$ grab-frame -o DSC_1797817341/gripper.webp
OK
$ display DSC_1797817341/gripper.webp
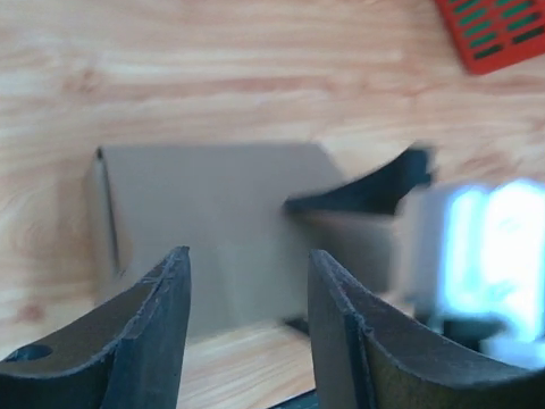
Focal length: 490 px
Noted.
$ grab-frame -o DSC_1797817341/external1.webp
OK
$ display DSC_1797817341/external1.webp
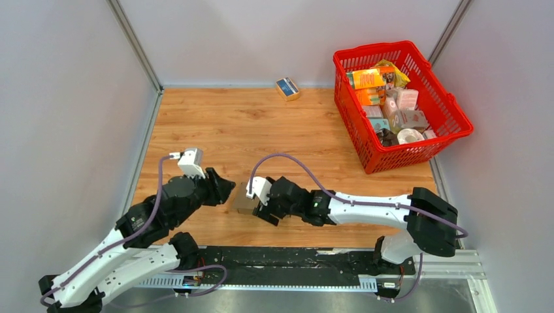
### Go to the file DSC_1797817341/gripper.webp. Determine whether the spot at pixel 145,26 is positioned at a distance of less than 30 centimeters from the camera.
No.

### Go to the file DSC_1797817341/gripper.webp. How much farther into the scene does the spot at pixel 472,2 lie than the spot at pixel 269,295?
26.2 centimeters.

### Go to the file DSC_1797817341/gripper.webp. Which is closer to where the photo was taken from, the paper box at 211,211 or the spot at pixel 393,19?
The paper box at 211,211.

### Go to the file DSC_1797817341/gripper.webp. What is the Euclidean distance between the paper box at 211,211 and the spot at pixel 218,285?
4.8 centimeters.

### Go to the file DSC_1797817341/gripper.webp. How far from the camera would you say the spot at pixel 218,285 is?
27.1 centimeters.

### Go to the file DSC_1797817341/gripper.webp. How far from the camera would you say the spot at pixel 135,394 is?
7.4 centimeters.

